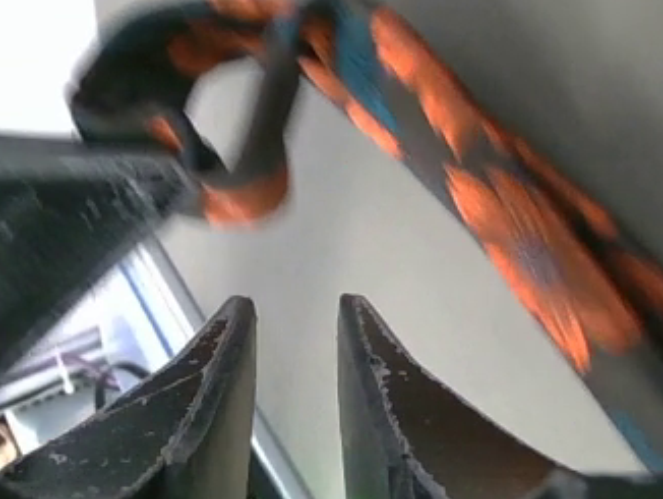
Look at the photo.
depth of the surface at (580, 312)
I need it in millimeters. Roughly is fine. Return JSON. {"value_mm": 141}
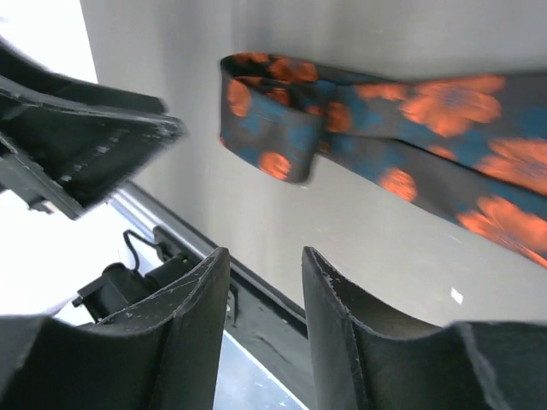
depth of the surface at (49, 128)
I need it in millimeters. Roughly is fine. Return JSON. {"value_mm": 182}
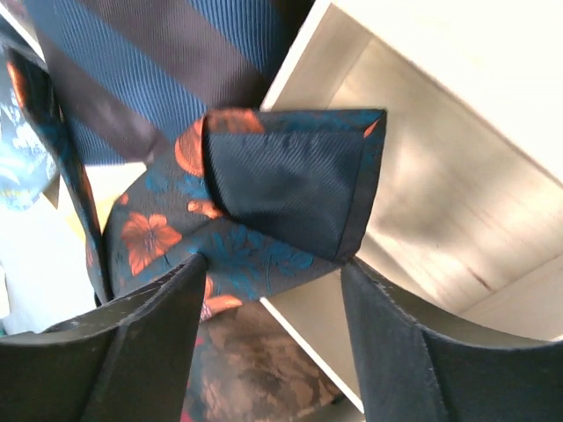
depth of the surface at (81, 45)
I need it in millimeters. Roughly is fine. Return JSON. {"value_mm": 118}
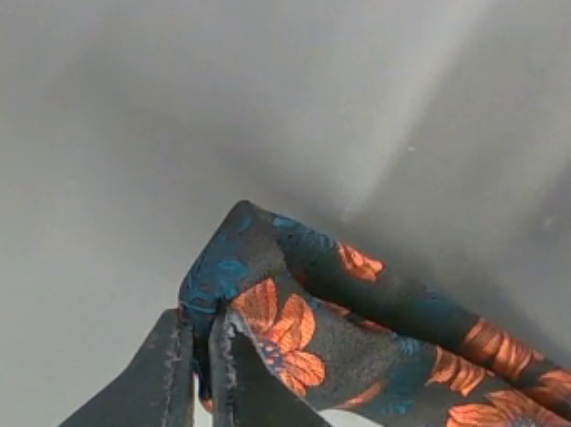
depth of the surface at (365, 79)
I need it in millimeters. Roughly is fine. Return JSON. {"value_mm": 211}
